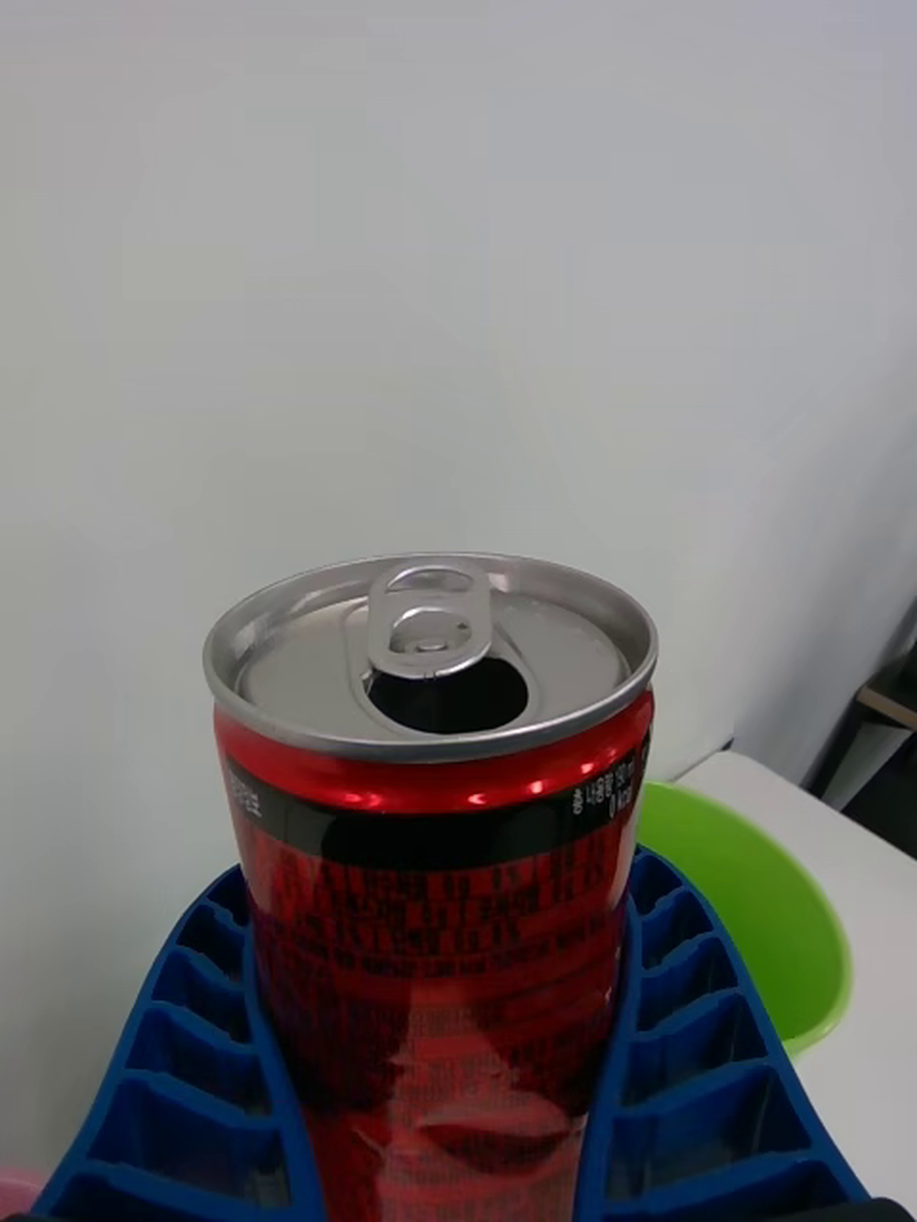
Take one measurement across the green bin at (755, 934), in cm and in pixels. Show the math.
Physical size ≈ 13.9 cm
Edges: (674, 786), (837, 1018)
Size in pixels = √((837 − 674)² + (1018 − 786)²) = 284 px
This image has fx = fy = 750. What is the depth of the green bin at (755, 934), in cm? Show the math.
Depth = focal length × physical size / size in pixels = 750 × 13.9 / 284 = 36.7 cm
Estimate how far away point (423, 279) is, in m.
0.28
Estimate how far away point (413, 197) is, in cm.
25.9
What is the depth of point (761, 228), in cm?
41.1
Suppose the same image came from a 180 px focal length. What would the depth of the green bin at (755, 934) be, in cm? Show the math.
Depth = focal length × physical size / size in pixels = 180 × 13.9 / 284 = 8.8 cm
